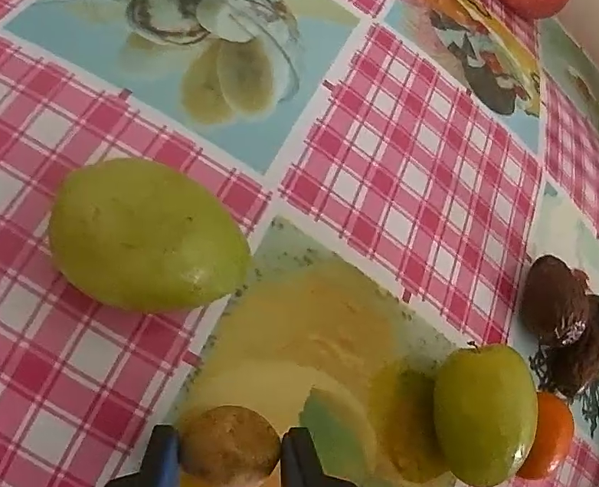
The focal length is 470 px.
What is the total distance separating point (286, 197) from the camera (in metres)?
0.164

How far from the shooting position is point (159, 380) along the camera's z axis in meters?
0.125

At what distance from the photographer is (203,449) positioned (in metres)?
0.107

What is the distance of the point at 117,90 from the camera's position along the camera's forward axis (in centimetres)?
14.9

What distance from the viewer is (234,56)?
0.176m

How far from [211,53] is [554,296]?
0.572 ft

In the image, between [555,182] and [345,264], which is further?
[555,182]

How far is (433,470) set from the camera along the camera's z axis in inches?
6.22

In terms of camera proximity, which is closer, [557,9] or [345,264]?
[345,264]

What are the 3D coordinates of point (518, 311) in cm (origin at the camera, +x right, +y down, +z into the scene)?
(10.6, 2.9, 20.6)

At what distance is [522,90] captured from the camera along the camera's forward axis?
0.270 meters

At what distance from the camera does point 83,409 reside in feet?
0.369

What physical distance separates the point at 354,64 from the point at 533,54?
0.205 metres

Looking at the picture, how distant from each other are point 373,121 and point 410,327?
8.7 cm

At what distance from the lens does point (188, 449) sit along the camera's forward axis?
0.356 feet

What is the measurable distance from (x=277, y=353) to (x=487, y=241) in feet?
0.393

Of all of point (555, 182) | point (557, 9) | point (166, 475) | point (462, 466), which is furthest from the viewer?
point (557, 9)

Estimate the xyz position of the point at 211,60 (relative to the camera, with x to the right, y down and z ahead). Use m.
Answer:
(-0.031, -0.071, 0.170)

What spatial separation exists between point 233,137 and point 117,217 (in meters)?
0.072

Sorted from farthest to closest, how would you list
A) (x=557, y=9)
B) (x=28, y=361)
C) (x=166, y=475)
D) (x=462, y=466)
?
(x=557, y=9)
(x=462, y=466)
(x=28, y=361)
(x=166, y=475)

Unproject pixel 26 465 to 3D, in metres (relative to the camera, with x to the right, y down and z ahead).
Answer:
(-0.072, 0.058, 0.100)

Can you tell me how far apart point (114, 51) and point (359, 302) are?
0.127 m

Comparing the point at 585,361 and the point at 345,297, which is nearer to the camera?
the point at 345,297
